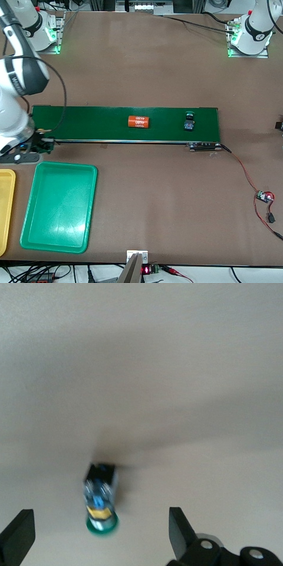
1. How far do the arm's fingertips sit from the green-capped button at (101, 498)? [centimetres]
5.6
